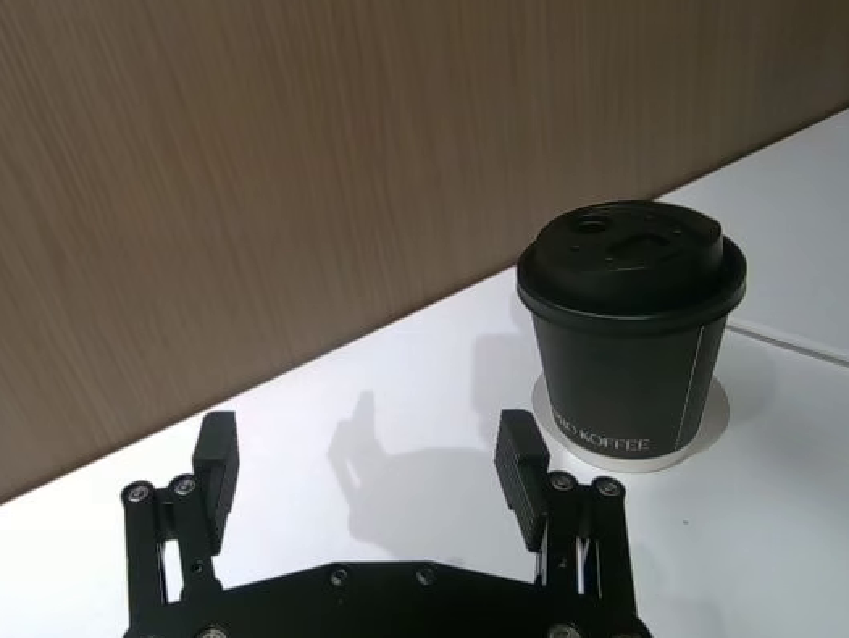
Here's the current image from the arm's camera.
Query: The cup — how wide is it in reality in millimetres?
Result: around 82 millimeters
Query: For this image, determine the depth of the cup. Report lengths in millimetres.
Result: around 221 millimeters
